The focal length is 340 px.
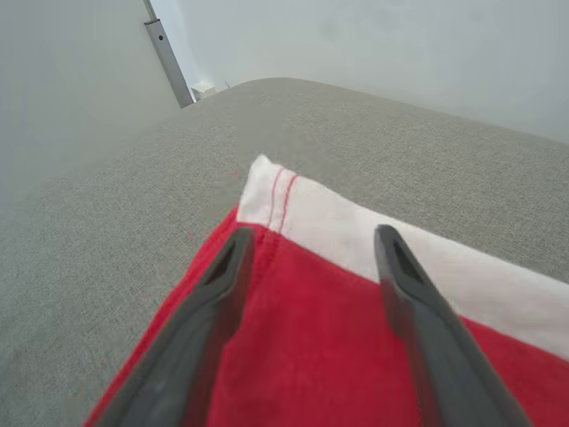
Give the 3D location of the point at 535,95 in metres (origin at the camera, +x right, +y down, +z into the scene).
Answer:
(0.286, -0.135, 0.353)

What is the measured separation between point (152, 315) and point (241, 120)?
0.22 meters

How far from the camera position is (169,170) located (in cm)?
31.6

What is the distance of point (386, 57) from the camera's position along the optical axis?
48.4cm

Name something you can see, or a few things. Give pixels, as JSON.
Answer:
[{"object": "white band", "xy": [507, 307]}]

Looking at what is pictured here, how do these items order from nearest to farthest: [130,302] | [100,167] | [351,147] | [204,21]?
1. [130,302]
2. [351,147]
3. [100,167]
4. [204,21]

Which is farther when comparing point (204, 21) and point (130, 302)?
point (204, 21)

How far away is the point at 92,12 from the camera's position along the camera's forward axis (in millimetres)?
767

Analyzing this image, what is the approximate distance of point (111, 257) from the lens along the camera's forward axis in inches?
9.84

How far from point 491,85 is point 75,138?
876mm

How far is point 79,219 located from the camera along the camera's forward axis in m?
0.30

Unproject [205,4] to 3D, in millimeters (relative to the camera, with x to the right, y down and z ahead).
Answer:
(-176, -466, 768)

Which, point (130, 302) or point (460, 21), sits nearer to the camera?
point (130, 302)

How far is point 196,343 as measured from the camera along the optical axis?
71mm

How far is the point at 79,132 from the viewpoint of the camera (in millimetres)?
855

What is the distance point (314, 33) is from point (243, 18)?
203 mm

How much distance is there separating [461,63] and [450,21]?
2.08 inches

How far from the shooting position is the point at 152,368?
0.07 meters
